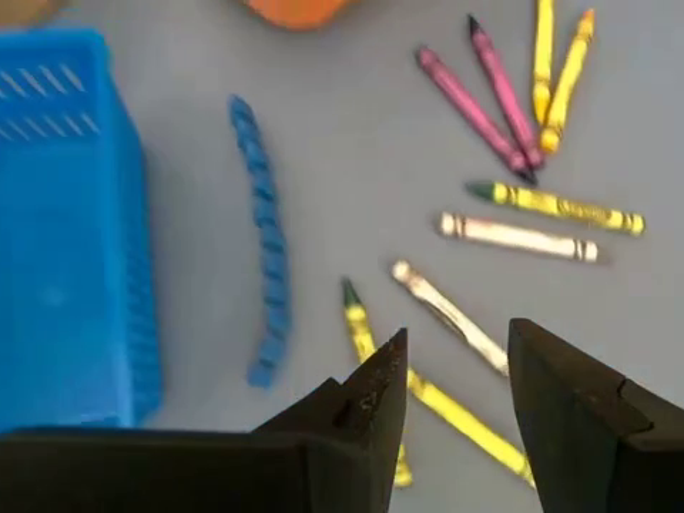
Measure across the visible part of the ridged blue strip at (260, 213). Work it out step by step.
True span ~ 12.5 cm
Edge pixels: (253, 110), (273, 380)
Apparent span = sqrt((273 - 253)**2 + (380 - 110)**2) = 271 px
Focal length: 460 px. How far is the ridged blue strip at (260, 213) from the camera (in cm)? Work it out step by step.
Depth = focal length * true span / apparent span = 460 * 12.5 / 271 = 21.2 cm
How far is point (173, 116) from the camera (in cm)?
22.1
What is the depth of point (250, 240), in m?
0.213
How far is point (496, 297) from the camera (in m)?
0.221
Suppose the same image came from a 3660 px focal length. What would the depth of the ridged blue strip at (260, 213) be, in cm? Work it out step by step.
Depth = focal length * true span / apparent span = 3660 * 12.5 / 271 = 168.8 cm
